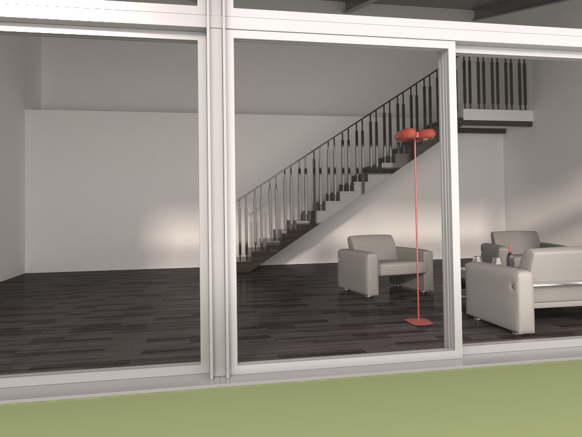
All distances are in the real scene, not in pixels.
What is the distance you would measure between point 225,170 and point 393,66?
30.9 feet

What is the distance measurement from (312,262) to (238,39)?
7.33m

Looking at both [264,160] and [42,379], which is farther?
[264,160]

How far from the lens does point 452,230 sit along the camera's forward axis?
11.4 ft

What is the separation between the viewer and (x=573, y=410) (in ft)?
8.51

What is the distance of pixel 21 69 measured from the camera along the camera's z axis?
29.9 feet

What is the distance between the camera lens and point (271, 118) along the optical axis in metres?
10.1

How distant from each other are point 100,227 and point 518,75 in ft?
28.5

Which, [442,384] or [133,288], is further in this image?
[133,288]

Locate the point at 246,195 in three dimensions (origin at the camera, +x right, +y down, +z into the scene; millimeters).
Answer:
(-795, -63, 8973)

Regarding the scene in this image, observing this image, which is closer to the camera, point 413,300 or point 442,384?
point 442,384

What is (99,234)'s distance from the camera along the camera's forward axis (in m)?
9.44

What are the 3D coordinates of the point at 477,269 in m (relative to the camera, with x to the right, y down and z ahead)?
(1.72, 0.66, 4.65)

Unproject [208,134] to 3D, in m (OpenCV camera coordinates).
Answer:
(-0.51, -0.40, 3.14)

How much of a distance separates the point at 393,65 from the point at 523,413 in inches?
398

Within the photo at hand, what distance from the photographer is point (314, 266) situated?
31.8 ft

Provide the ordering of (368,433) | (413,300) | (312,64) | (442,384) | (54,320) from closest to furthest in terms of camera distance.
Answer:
(368,433)
(442,384)
(54,320)
(413,300)
(312,64)

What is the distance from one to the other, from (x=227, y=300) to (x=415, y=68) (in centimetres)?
997

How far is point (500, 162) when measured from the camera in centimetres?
1101

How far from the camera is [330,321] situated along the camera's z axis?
4.80 m

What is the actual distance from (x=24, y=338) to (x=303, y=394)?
2723mm

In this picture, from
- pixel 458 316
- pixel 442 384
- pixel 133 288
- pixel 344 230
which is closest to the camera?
pixel 442 384

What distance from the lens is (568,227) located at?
9127mm
